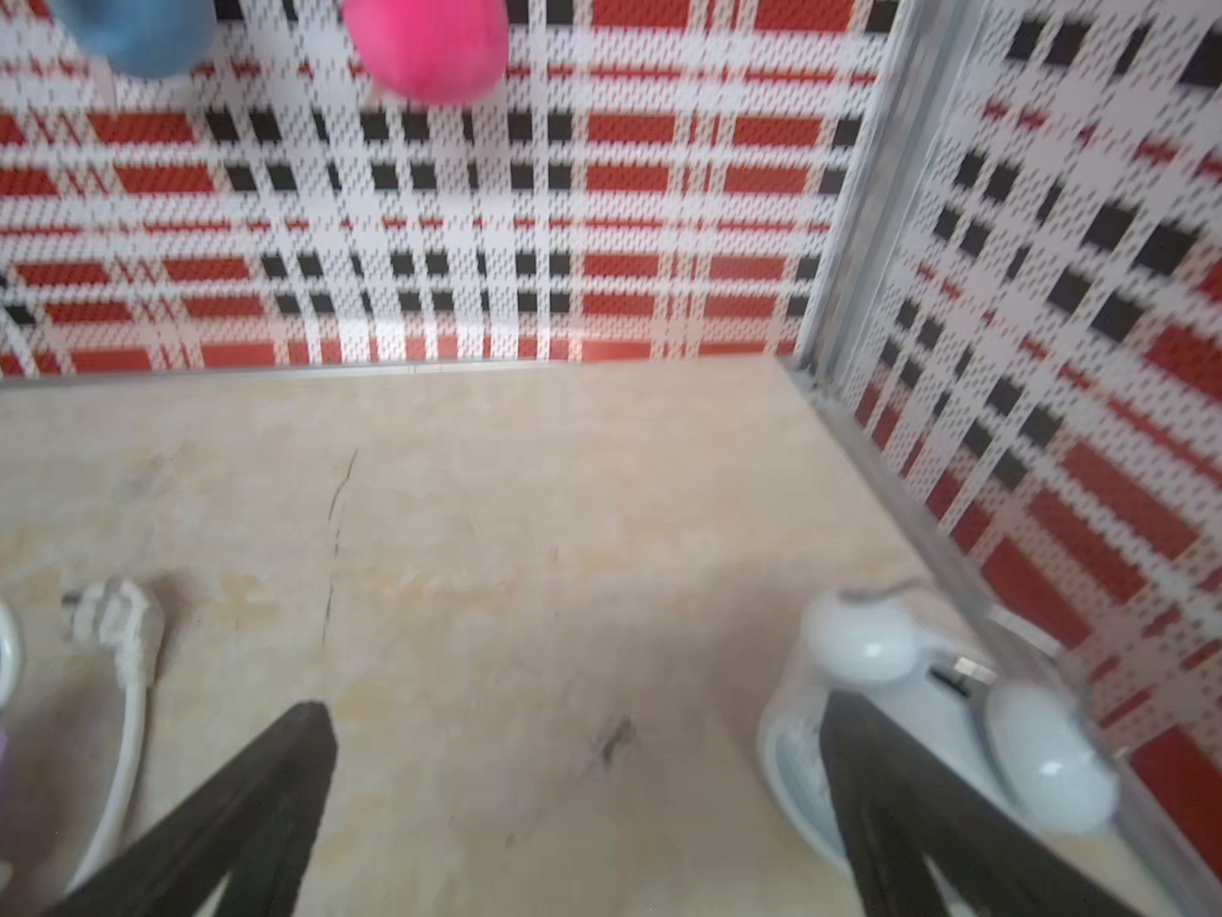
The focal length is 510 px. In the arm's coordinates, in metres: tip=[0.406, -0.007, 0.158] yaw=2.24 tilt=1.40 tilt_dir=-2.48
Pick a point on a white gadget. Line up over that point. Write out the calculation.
White gadget: pixel (865, 643)
Where the gripper would land: below the image
Offset right in the image ≈ 0.096 m
Offset up in the image ≈ 0.055 m
Image right, in the arm's axes = (cos(yaw), sin(yaw)) = (cos(2.24), sin(2.24)) = (-0.620, 0.784)
Image up, in the arm's axes = (-sin(yaw), cos(yaw)) = (-0.784, -0.620)
Move = offset right · image right + offset up · image up = 0.096 · (-0.620, 0.784) + 0.055 · (-0.784, -0.620) = (-0.103, 0.041) m
Target = tip + move = (0.406, -0.007) + (-0.103, 0.041) = (0.303, 0.034) m
Length of the move = √((-0.103)² + 0.041²) = 0.111 m
Lined up before moving (within 0.02 m)? 0.111 ≥ 0.02, so no
